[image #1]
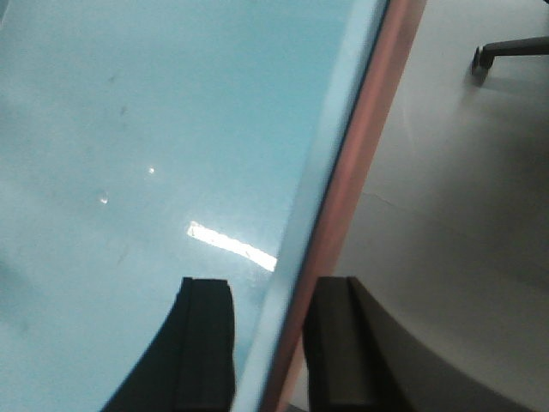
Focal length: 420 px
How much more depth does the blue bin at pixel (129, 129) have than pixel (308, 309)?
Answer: 4.7 inches.
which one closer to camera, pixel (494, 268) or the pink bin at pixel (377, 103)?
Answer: The pink bin at pixel (377, 103).
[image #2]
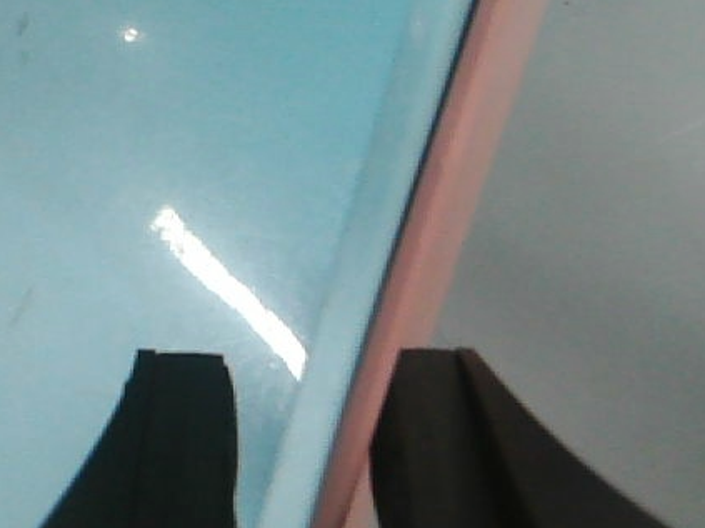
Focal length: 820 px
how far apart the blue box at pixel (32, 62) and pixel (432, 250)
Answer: 4.8 inches.
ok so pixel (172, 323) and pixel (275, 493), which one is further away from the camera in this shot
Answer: Pixel (172, 323).
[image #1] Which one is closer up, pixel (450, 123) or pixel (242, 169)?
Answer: Pixel (242, 169).
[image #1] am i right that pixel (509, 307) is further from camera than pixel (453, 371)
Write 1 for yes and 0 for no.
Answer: 1
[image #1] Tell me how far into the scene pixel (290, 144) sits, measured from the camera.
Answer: 8.5 inches.
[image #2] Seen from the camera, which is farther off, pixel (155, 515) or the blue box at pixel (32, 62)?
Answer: The blue box at pixel (32, 62).
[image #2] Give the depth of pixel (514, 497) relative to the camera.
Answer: 3.3 inches.
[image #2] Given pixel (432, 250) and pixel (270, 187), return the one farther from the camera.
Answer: Pixel (270, 187).
